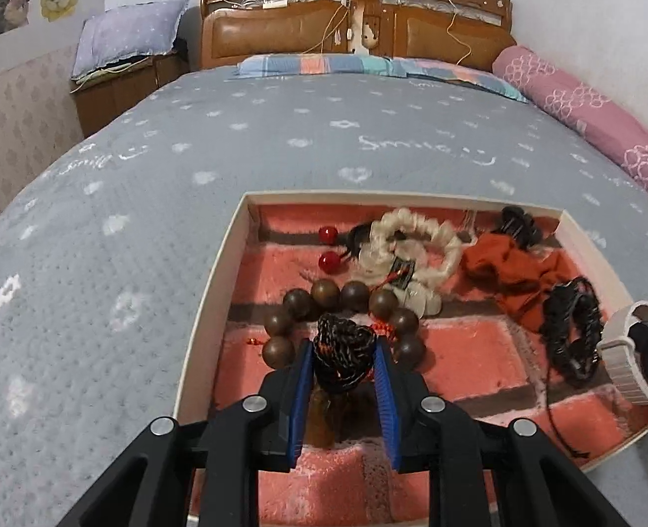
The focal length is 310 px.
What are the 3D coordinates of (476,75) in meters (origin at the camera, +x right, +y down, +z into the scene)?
(0.687, -0.882, 1.090)

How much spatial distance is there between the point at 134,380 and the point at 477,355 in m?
0.224

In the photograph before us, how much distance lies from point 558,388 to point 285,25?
1.723 meters

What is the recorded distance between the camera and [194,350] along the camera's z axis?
0.481ft

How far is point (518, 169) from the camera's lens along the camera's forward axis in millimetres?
419

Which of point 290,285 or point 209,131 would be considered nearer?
point 290,285

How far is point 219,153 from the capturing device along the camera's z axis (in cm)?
41.8

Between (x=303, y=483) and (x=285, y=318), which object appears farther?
(x=285, y=318)

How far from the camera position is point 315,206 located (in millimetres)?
262

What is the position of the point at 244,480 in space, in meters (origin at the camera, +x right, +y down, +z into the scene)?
(-0.017, 0.043, 0.048)

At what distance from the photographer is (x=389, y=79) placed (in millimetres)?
980

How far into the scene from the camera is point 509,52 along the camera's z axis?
110.4 centimetres

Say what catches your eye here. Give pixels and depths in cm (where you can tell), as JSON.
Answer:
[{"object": "tray", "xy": [205, 334], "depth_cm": 16.3}, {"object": "coiled black braided cord", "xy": [343, 361]}, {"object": "bed", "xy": [96, 279], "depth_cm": 22.3}]

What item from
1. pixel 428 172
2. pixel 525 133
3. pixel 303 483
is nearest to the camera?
pixel 303 483

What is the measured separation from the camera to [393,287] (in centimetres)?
20.4

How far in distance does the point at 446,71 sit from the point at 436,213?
124.2cm

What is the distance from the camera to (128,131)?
1.861ft

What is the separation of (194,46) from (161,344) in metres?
1.784
